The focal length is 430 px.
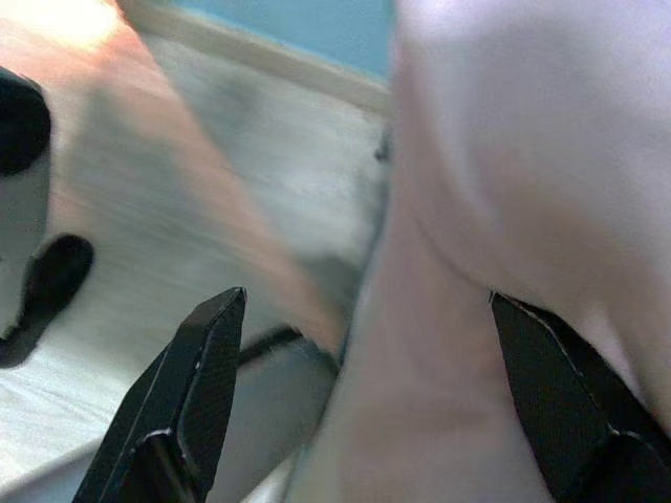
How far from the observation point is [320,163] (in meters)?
0.671

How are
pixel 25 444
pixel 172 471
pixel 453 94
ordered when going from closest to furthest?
pixel 172 471, pixel 453 94, pixel 25 444

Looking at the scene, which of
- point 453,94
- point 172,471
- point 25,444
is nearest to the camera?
point 172,471

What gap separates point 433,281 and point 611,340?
0.045m

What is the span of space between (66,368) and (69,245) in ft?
0.536

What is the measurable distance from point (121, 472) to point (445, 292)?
0.269 ft

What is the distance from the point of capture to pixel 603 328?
3.07 inches

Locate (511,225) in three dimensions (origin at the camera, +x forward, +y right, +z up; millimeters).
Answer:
(86, 36, 5)

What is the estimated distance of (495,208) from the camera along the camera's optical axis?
87 millimetres

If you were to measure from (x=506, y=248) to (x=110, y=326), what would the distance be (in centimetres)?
60.3

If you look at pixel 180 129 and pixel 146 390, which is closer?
pixel 146 390

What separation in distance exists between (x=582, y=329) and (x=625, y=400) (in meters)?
0.016

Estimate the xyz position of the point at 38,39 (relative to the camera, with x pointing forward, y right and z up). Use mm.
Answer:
(636, -447, 316)

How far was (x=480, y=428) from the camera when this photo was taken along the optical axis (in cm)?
10.1

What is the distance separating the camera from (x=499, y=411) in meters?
0.099

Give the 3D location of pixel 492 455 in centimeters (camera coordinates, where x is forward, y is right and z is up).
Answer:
(9.9, 3.7, -4.8)

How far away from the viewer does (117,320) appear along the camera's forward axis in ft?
1.894

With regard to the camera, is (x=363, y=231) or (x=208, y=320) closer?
(x=208, y=320)

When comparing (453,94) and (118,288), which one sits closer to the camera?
(453,94)

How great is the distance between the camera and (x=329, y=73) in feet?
2.137

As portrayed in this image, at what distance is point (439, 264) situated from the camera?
0.366 ft

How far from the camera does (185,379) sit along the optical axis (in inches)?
2.88
